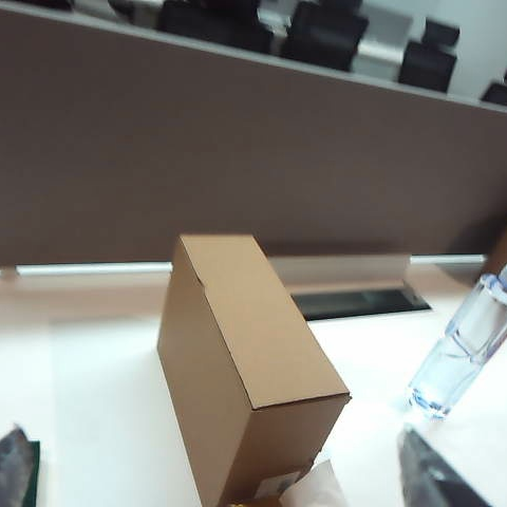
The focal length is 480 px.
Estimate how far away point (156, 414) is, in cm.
53.6
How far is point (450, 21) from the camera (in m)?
3.30
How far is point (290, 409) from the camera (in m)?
0.38
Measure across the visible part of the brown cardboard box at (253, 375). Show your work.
Physical span ≈ 25.9 cm
Endpoints: (215, 236), (283, 480)
Span in the image = √((283 - 215)² + (480 - 236)²) = 253 px
